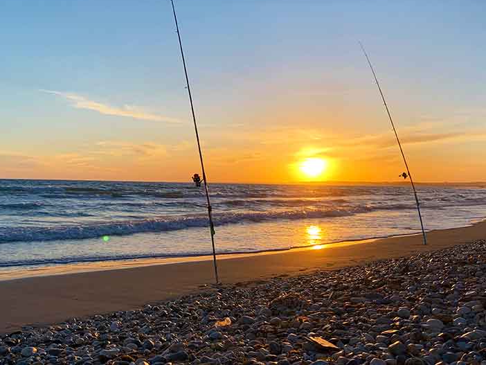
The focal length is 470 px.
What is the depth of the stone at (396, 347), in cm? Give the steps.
Opposite edges: (387, 348), (406, 348)
True span ≈ 13.7 cm
Span in pixels = 406 - 387 = 19 px
Depth = focal length · true span / span in pixels = 470 · 13.7 / 19 = 338.9 cm
